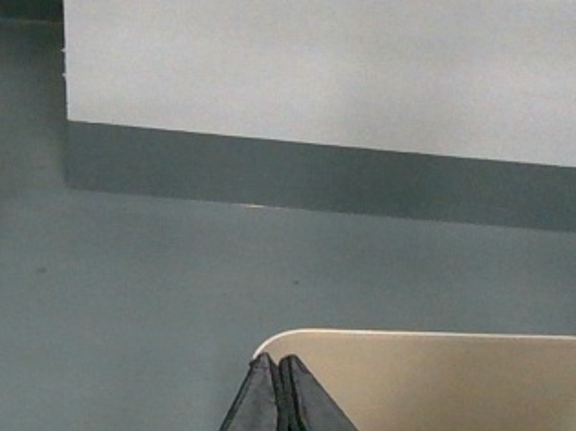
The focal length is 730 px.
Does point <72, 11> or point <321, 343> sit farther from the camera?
Point <72, 11>.
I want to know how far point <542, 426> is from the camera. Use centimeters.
67.8 cm.
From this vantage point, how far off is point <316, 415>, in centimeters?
8.4 cm.
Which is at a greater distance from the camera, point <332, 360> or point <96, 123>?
Point <96, 123>.
